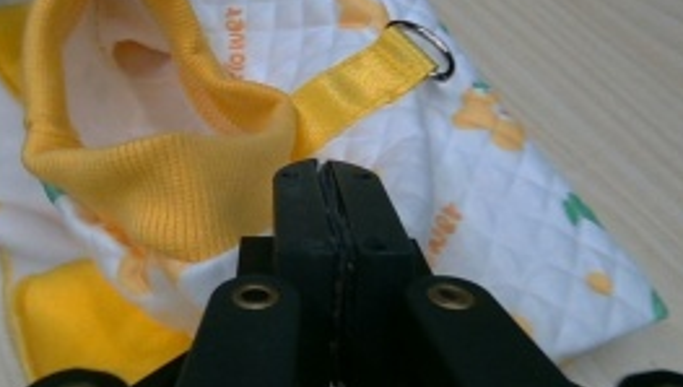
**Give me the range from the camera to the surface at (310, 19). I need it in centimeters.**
18.0 centimeters or so.

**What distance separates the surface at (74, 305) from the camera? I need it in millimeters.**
The depth is 157 millimeters.

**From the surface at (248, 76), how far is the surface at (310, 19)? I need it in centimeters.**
About 2.7 centimeters apart.

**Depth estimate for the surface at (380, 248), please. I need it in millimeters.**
I'd say 77 millimeters.

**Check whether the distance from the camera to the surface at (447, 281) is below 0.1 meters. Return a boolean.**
true

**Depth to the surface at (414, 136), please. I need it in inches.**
The camera is 6.2 inches from the surface at (414, 136).

